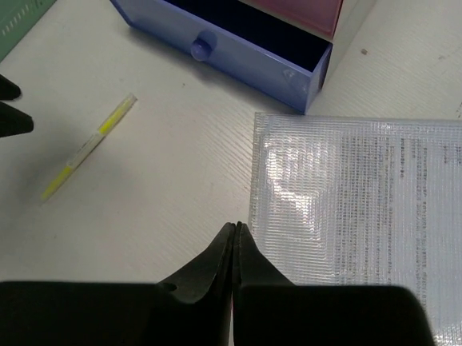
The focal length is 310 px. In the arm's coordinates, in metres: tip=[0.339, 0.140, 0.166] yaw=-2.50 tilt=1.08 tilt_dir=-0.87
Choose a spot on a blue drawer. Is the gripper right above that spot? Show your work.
Blue drawer: at (271, 55)
Going straight down, the gripper lands at: (260, 243)
Offset right in the picture ≈ 0.015 m
Offset up in the picture ≈ 0.141 m
Picture right, in the arm's axes = (cos(yaw), sin(yaw)) = (cos(-2.50), sin(-2.50)) = (-0.801, -0.598)
Picture up, in the arm's axes = (-sin(yaw), cos(yaw)) = (0.598, -0.801)
Move = offset right × picture right + offset up × picture up = 0.015 × (-0.801, -0.598) + 0.141 × (0.598, -0.801) = (0.072, -0.122) m
New position = tip + move = (0.339, 0.140) + (0.072, -0.122) = (0.411, 0.018) m
Distance to move = √(0.072² + (-0.122)²) = 0.142 m
Lined up (within 0.02 m)? 0.142 ≥ 0.02, so no
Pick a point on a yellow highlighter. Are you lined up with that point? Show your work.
Yellow highlighter: at (115, 117)
Going straight down, the gripper lands at: (260, 243)
Offset right in the picture ≈ -0.154 m
Offset up in the picture ≈ 0.131 m
Picture right, in the arm's axes = (cos(yaw), sin(yaw)) = (cos(-2.50), sin(-2.50)) = (-0.801, -0.598)
Picture up, in the arm's axes = (-sin(yaw), cos(yaw)) = (0.598, -0.801)
Move = offset right × picture right + offset up × picture up = -0.154 × (-0.801, -0.598) + 0.131 × (0.598, -0.801) = (0.202, -0.013) m
New position = tip + move = (0.339, 0.140) + (0.202, -0.013) = (0.541, 0.127) m
Distance to move = √(0.202² + (-0.013)²) = 0.202 m
Lined up (within 0.02 m)? 0.202 ≥ 0.02, so no
